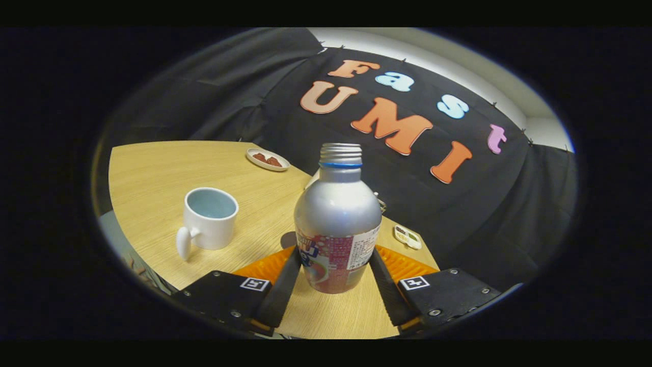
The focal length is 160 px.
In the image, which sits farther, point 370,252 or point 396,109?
point 396,109

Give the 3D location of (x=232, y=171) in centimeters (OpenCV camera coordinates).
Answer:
(-32.9, -5.8, 47.3)

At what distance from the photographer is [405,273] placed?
0.087 metres

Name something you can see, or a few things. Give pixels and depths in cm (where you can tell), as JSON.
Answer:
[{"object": "bottle", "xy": [337, 219], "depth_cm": 9.9}, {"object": "table", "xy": [152, 167]}]

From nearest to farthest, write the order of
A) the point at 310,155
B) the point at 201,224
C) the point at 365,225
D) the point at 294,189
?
the point at 365,225
the point at 201,224
the point at 294,189
the point at 310,155

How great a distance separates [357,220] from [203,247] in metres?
0.235

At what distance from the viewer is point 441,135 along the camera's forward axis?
0.688 m

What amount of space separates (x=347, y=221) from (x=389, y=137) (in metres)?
0.802

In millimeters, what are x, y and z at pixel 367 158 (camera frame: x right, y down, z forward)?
(187, -164, 828)

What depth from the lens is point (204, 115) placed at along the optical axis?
2.227 feet

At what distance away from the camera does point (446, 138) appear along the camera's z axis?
68.0cm

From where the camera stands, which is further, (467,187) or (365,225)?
(467,187)

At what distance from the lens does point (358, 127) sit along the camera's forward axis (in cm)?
82.0

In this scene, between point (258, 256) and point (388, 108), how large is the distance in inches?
36.20

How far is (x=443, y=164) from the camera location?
0.703 meters

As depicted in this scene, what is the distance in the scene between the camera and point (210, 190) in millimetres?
206

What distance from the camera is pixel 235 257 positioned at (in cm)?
20.6

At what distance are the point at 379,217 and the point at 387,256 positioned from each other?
4.3cm
